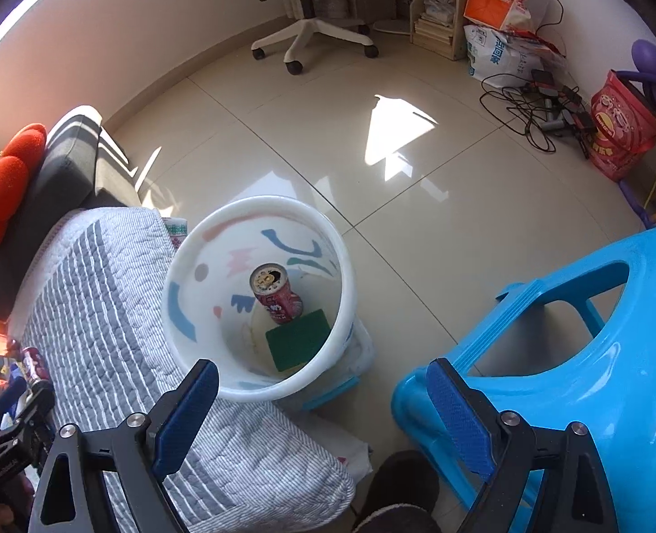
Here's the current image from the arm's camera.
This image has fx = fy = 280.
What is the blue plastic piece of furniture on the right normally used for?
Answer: It is normally used for sitting on.
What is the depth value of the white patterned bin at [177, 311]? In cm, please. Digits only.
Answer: 24.6
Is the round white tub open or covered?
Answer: Open
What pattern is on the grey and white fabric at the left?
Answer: Stripes
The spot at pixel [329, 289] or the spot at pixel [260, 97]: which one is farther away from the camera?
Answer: spot at pixel [260, 97]
